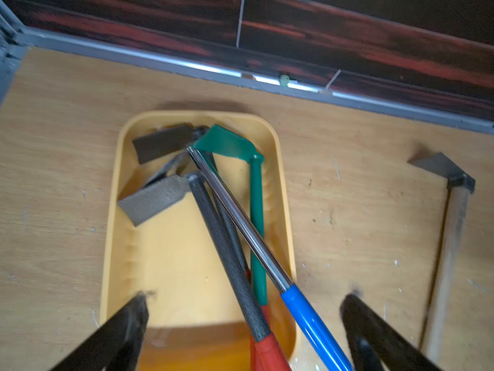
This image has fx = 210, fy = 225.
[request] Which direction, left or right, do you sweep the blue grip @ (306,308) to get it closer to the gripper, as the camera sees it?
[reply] left
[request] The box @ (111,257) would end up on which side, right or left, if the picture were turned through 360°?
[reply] left
